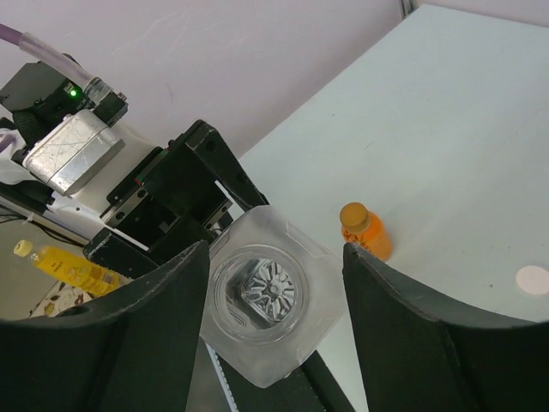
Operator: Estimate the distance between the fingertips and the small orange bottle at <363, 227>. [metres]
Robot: 0.338
